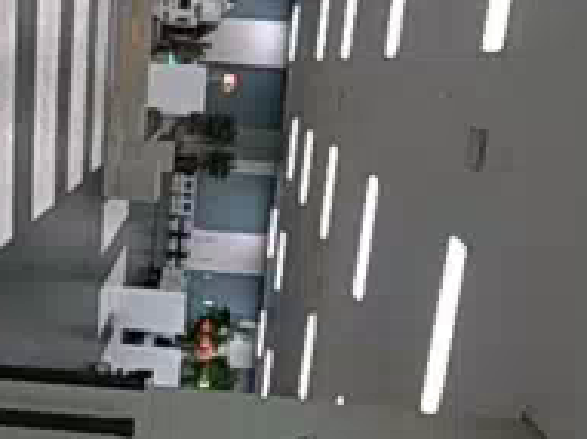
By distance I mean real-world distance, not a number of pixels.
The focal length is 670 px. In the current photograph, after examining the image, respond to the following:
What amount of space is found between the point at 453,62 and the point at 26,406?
354.7 centimetres

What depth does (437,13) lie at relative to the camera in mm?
5241

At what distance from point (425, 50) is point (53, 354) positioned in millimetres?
3741

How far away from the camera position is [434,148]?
5051 mm

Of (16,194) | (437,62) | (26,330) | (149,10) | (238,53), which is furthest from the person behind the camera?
(238,53)

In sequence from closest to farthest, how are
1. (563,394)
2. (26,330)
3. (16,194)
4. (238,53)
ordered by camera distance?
(563,394)
(16,194)
(26,330)
(238,53)

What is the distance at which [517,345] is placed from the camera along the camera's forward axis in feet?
11.583

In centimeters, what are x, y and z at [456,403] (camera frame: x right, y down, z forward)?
(95.9, 111.3, 419.7)

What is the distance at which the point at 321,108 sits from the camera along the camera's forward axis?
1003.7 centimetres

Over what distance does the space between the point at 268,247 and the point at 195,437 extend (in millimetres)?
11037

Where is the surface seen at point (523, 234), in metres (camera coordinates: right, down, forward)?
(1.141, 0.078, 3.565)

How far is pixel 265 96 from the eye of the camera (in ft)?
44.233

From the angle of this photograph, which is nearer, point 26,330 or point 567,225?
point 567,225

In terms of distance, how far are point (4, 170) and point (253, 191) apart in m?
10.367

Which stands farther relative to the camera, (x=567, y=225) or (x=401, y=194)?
(x=401, y=194)

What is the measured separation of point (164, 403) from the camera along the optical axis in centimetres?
300.6

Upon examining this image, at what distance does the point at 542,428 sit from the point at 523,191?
116.3cm

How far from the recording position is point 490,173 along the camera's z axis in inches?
159.50

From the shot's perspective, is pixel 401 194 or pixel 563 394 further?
pixel 401 194

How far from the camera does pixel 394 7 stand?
20.773 ft

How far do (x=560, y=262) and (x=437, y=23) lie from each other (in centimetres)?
263.0

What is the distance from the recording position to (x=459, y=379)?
419.7 cm

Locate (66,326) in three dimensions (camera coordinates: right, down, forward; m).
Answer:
(-1.861, 0.884, 5.250)
